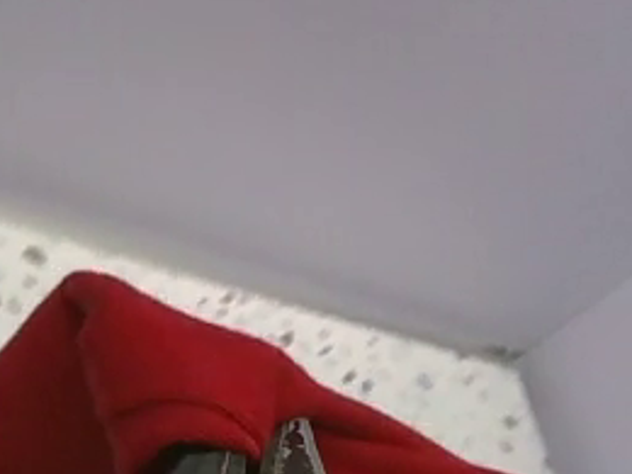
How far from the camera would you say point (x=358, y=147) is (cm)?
Around 81.1 centimeters.

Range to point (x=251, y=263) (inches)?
Around 35.2 inches.

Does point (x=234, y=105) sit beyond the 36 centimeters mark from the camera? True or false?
True.

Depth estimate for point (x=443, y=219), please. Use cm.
Around 91.0 centimeters.

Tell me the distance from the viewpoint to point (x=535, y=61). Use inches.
Around 30.5 inches.

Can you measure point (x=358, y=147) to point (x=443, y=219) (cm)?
Around 14.4 centimeters.

